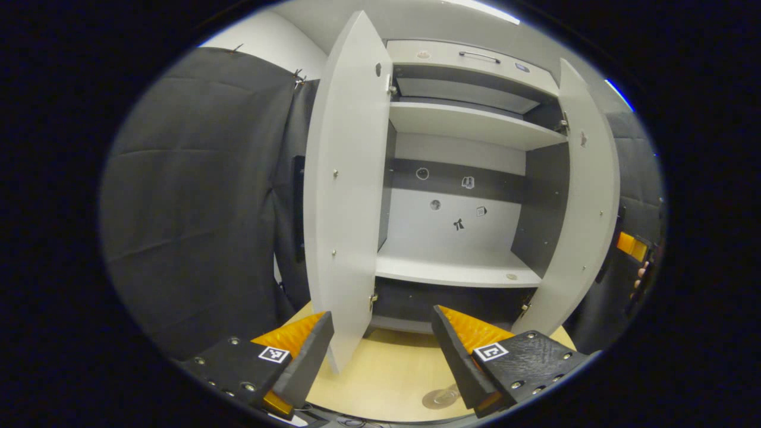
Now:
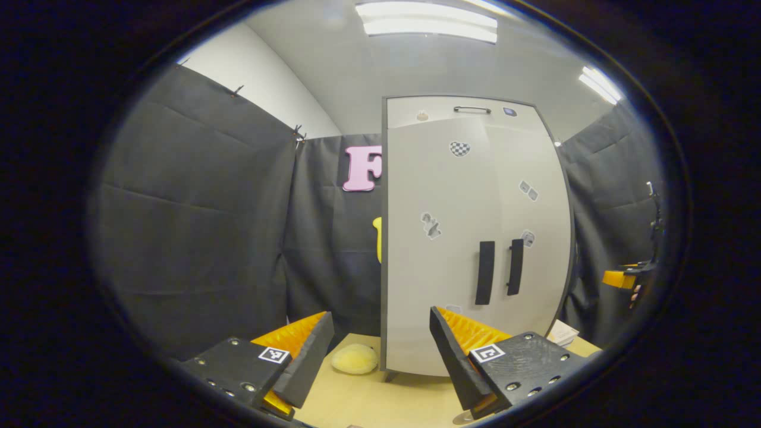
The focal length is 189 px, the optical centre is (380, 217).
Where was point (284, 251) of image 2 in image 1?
[275, 186]
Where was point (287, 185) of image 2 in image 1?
[282, 123]
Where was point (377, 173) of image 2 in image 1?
hidden
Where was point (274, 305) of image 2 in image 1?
[262, 242]
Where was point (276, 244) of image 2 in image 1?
[266, 181]
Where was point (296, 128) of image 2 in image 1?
[296, 72]
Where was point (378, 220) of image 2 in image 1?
hidden
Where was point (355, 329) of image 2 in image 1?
hidden
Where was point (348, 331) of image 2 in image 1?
hidden
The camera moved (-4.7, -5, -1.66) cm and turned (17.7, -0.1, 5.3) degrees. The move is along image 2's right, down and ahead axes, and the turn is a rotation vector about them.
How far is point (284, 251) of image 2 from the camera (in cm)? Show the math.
In image 1: (275, 186)
Lens distortion: too large to triangulate
Depth by eye ≈ 91.6 cm
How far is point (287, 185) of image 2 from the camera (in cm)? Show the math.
In image 1: (282, 123)
Lens distortion: too large to triangulate
Depth by eye ≈ 99.6 cm
